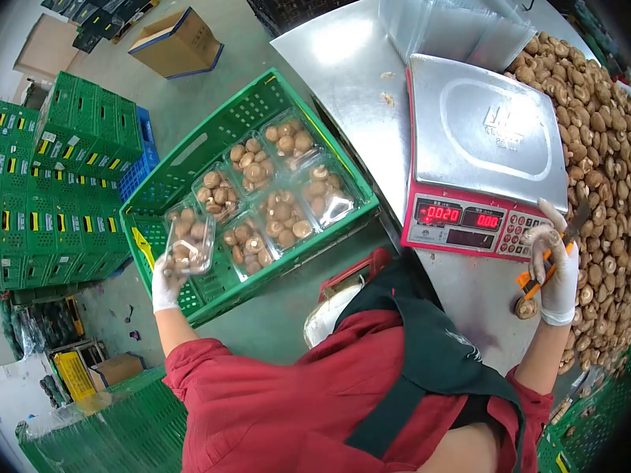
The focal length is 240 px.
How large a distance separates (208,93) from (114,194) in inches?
43.08

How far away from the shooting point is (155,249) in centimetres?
65.2

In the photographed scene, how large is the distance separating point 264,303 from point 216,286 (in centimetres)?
63.3

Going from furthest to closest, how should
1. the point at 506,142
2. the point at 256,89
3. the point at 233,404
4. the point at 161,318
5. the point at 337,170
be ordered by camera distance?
the point at 337,170, the point at 256,89, the point at 161,318, the point at 506,142, the point at 233,404

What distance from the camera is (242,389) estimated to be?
0.705 feet

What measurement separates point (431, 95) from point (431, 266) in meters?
0.277

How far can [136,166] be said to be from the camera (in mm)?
1430

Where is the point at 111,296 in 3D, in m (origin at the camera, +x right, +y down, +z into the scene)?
(-1.999, 0.610, 1.714)

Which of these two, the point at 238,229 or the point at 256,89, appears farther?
the point at 238,229

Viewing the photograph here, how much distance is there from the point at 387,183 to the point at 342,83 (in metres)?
0.222

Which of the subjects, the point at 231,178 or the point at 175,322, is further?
the point at 231,178

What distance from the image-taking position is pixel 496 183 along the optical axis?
26.0cm

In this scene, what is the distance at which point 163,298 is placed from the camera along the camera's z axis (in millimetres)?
430

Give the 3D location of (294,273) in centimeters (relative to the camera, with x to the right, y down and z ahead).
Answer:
(-11.3, 20.3, 131.8)

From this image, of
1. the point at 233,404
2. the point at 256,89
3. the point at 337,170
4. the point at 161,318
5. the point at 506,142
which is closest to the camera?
the point at 233,404

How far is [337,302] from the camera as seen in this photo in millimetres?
609

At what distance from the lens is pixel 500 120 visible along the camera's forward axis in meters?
0.253

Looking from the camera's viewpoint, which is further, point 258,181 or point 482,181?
point 258,181

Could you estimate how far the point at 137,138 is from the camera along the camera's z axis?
139.5cm

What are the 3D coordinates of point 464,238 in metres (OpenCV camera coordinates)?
(0.232, 0.005, 0.327)

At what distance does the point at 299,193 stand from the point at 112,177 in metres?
1.757

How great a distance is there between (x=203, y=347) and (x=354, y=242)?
100.6 cm

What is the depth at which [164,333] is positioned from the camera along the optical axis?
1.234 ft
